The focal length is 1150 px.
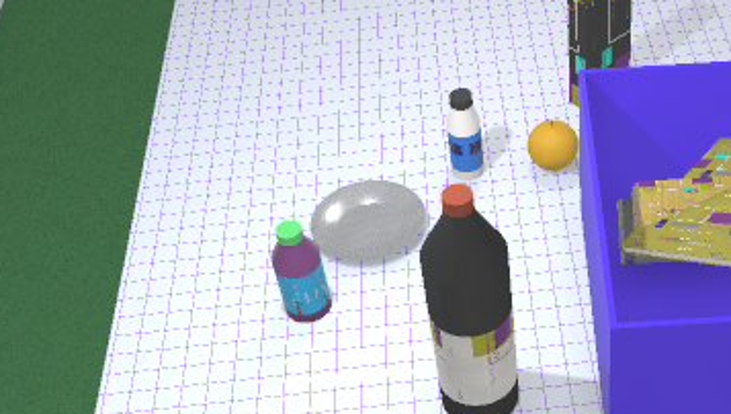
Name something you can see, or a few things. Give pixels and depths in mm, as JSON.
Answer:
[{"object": "bottle", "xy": [463, 136], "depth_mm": 1498}, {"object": "box", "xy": [598, 25], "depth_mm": 1534}]

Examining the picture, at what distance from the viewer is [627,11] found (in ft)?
5.114

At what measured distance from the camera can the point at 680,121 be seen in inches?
54.05

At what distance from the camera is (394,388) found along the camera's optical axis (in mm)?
1314

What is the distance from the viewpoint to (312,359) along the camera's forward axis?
1363 mm

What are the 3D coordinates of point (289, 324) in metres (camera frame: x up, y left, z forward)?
(-0.142, 0.090, 1.408)

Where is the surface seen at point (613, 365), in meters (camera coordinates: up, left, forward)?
(-0.154, -0.238, 1.087)

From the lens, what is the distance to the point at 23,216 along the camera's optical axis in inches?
103.92

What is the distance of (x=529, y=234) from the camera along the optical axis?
4.793 ft

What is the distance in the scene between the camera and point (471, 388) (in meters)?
1.210

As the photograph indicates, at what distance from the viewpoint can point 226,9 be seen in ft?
6.327
